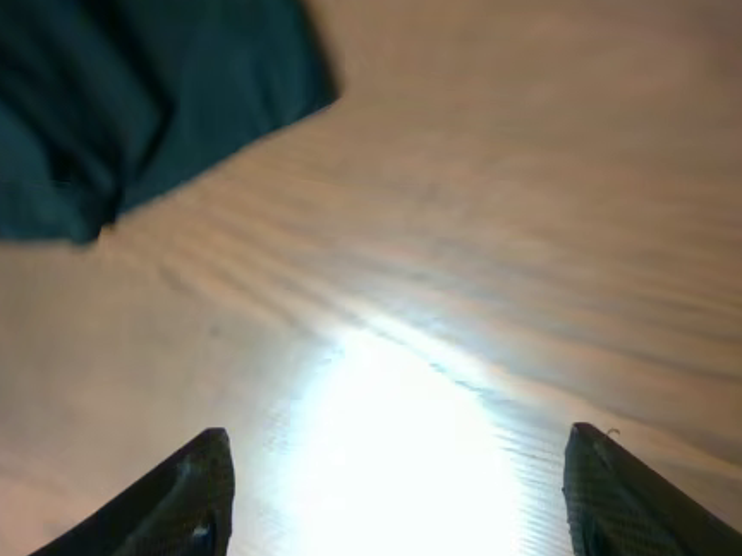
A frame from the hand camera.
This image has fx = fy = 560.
fingers to the black fabric near (66, 79) forward along the approach axis:
26.5 centimetres.
the black fabric near (66, 79) left or right of hand:
Left.
